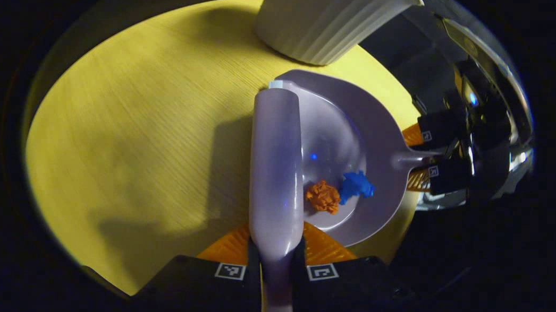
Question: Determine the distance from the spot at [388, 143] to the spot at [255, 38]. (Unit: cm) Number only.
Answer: 26.7

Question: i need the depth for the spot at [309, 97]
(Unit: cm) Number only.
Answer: 19.0

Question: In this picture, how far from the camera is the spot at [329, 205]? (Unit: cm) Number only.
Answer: 16.1

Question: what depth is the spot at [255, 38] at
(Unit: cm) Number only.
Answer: 20.9

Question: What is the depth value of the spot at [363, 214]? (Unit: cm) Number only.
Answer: 18.4

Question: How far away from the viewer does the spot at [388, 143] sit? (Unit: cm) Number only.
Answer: 18.9

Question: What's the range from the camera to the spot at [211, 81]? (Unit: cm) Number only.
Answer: 17.2

